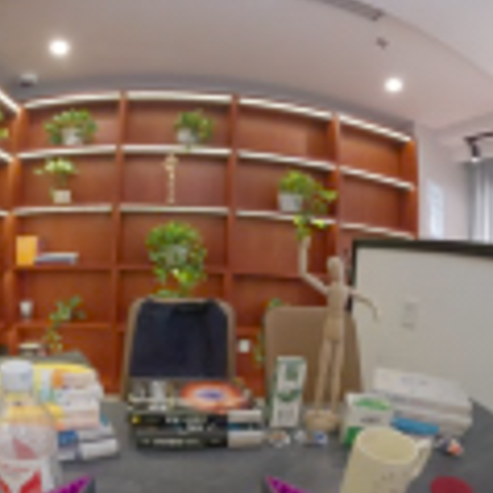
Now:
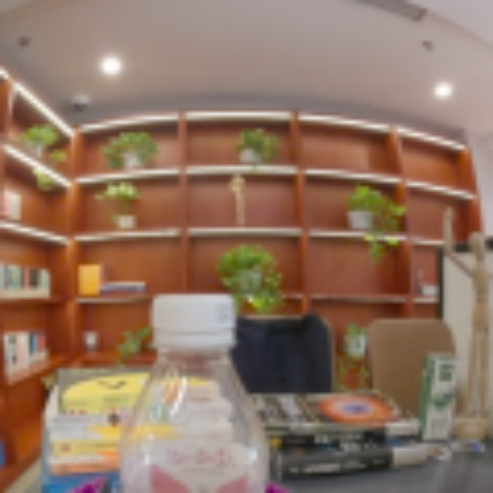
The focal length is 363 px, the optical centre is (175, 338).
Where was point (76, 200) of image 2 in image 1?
[17, 175]
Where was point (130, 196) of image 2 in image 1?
[68, 172]
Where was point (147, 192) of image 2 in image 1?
[84, 168]
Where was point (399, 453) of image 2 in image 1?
[235, 437]
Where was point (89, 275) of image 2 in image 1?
[26, 246]
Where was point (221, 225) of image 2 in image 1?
[152, 202]
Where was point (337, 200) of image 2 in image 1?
[269, 183]
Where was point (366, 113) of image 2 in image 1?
[309, 100]
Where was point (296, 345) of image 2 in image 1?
[196, 328]
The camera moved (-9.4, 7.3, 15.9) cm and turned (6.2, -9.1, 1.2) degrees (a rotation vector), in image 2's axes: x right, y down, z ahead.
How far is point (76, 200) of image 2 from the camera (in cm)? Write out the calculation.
In image 1: (17, 175)
Lens distortion: too large to triangulate
Depth by eye: about 246.6 cm
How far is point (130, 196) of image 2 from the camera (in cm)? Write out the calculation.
In image 1: (68, 172)
Lens distortion: too large to triangulate
Depth by eye: about 240.4 cm
